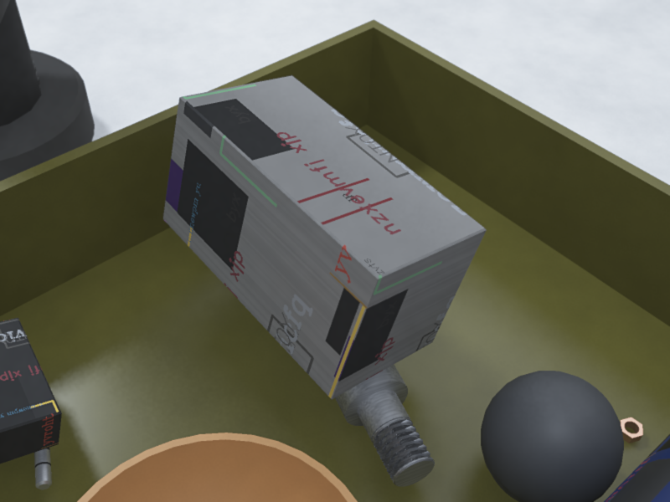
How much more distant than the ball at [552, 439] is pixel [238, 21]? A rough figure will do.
The gap is 32 centimetres.

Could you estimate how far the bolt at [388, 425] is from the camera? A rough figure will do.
Depth: 32 centimetres.

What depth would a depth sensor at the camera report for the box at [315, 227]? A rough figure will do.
About 29 centimetres.

